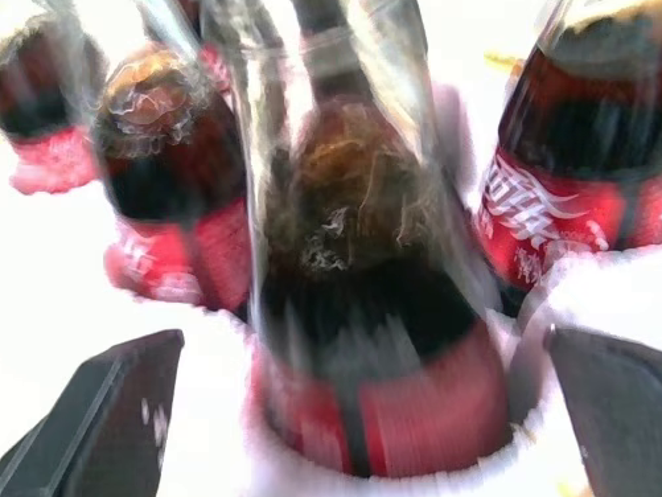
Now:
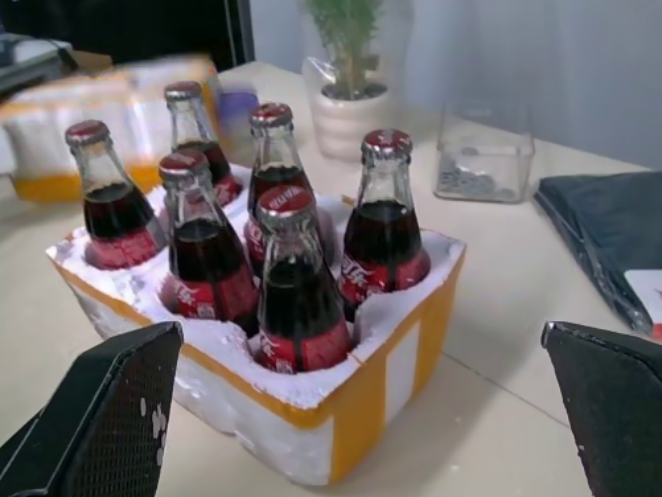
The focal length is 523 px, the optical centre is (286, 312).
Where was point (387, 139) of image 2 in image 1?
out of view
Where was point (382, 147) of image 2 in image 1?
out of view
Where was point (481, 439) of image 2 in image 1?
out of view
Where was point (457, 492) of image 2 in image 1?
out of view
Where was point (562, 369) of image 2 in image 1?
on the gripper
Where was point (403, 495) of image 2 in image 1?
out of view
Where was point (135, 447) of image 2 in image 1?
on the gripper
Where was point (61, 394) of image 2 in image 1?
on the gripper
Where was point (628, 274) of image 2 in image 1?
out of view
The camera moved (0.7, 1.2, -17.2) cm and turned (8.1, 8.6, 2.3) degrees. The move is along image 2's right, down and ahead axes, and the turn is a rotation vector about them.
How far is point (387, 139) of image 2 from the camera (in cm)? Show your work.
In image 1: out of view, so can't triangulate
Estimated depth ≈ 27.9 cm
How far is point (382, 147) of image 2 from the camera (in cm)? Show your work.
In image 1: out of view, so can't triangulate
Estimated depth ≈ 27.6 cm
